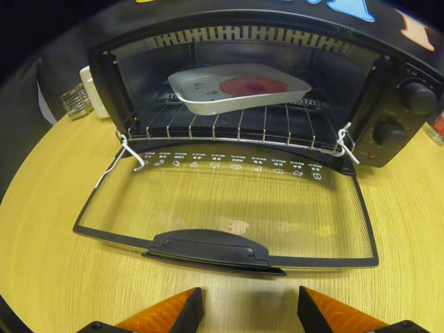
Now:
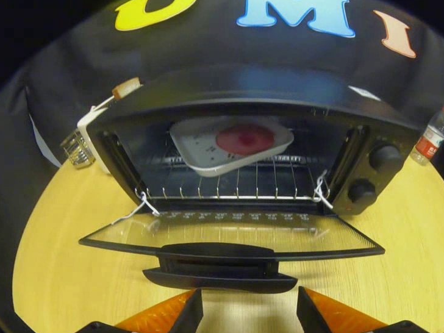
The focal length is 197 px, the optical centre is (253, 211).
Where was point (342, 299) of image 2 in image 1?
[363, 280]
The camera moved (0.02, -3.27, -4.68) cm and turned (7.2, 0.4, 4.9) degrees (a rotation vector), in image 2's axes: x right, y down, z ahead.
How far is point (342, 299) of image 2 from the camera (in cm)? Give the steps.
Match in image 1: (363, 280)
Lens distortion: too large to triangulate
Estimated depth ~ 16.6 cm
